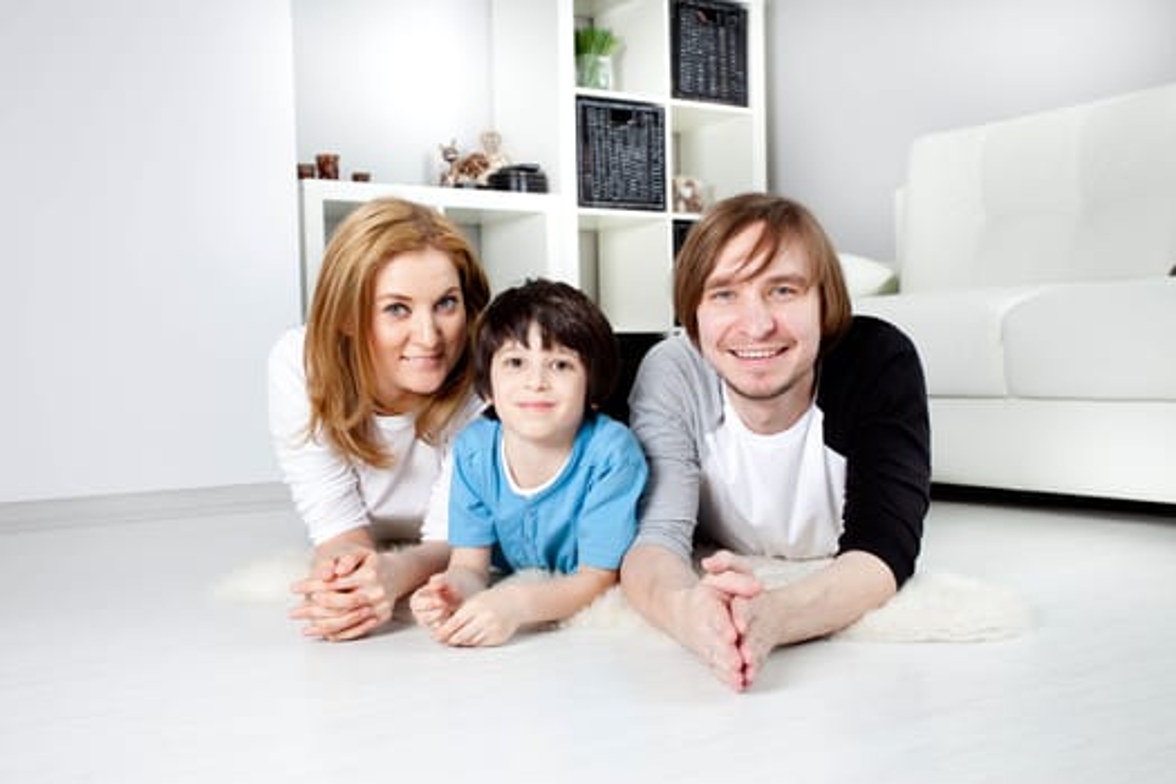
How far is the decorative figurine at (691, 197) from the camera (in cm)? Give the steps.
Edge pixels: (689, 176), (689, 213)
Real size: about 13.5 cm
Size in pixels = 213 - 176 = 37 px
Focal length: about 1100 px
Distance = focal length * real size / size in pixels = 1100 * 13.5 / 37 = 401.4 cm
